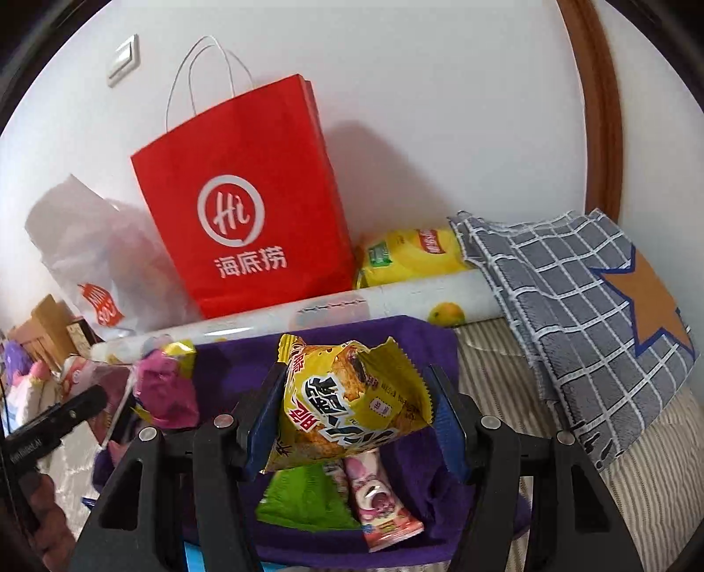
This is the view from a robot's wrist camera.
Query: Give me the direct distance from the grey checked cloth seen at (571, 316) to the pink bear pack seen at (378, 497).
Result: 0.23 m
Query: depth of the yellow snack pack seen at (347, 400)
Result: 0.08 m
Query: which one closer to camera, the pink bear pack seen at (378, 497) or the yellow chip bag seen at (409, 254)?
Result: the pink bear pack
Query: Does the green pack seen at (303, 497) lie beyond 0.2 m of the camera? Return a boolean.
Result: false
